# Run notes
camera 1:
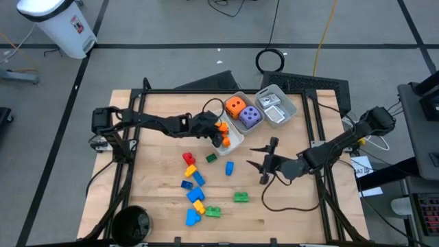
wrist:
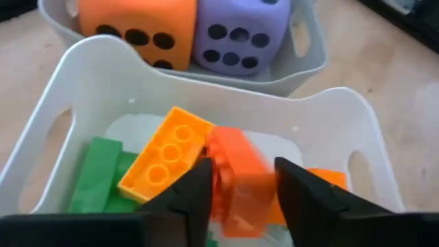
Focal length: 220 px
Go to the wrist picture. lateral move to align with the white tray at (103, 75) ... 86 mm left.
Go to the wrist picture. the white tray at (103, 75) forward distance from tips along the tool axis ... 47 mm.
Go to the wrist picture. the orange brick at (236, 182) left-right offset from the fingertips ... 4 mm left.
